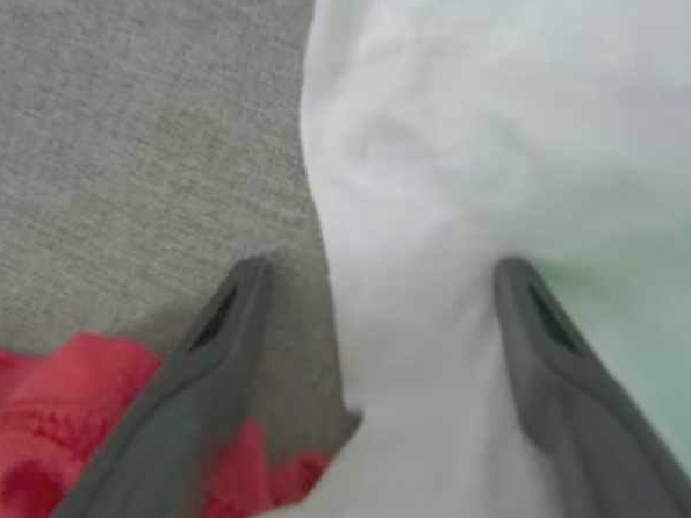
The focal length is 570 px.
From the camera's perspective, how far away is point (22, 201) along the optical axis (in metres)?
0.108

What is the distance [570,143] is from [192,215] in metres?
0.066

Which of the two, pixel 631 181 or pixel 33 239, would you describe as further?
pixel 33 239

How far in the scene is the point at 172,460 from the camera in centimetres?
7.2

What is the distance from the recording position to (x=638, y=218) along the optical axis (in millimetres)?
89

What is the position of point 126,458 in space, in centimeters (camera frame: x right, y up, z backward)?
(-2.7, -2.4, -7.1)

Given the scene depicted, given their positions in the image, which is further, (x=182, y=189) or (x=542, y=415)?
(x=182, y=189)

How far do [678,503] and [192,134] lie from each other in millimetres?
91

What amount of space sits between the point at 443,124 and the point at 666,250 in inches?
1.65

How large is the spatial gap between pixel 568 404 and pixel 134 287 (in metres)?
0.076

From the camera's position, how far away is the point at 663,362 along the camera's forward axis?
0.092m

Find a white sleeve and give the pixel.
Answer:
(621, 179)

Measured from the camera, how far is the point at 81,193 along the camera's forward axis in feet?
0.348

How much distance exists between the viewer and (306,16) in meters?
0.098

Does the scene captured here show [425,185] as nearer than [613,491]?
No

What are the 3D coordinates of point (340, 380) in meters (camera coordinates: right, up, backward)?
(-0.001, -0.021, -0.100)

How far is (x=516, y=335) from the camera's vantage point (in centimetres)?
8.6

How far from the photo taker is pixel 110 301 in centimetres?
10.6
